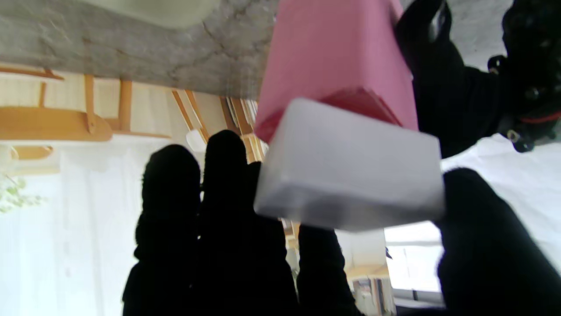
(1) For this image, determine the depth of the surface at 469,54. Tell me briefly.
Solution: Looking through the camera, the surface at 469,54 is about 49.7 cm away.
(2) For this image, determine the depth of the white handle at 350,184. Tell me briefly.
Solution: Looking through the camera, the white handle at 350,184 is about 6.2 cm away.
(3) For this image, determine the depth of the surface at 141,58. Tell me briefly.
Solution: Looking through the camera, the surface at 141,58 is about 36.8 cm away.
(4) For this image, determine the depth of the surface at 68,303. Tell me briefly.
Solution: Looking through the camera, the surface at 68,303 is about 28.3 cm away.
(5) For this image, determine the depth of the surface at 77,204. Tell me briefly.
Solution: Looking through the camera, the surface at 77,204 is about 32.1 cm away.
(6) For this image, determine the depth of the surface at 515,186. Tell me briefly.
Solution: Looking through the camera, the surface at 515,186 is about 125.1 cm away.
